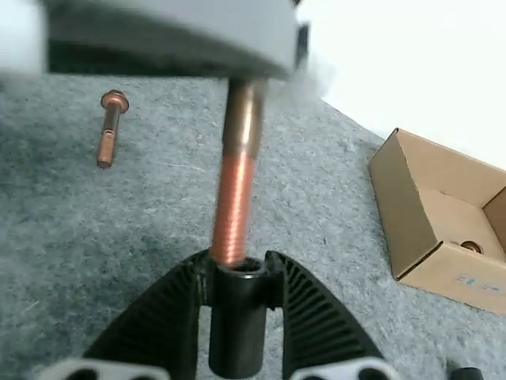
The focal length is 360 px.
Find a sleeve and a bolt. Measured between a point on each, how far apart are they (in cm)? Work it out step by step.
Sleeve: at (238, 317), depth ≈ 11.1 cm
Bolt: at (238, 191), depth ≈ 11.1 cm
Difference across the image ≈ 3.9 cm
Depth difference = 11.1 - 11.1 = 0.0 cm
Straight-line distance = √(difference across the image² + depth difference²) = √(3.9² + 0.0²) = 3.9 cm
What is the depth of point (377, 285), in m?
0.273
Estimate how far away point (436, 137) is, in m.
0.423
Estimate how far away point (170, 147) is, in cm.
28.9
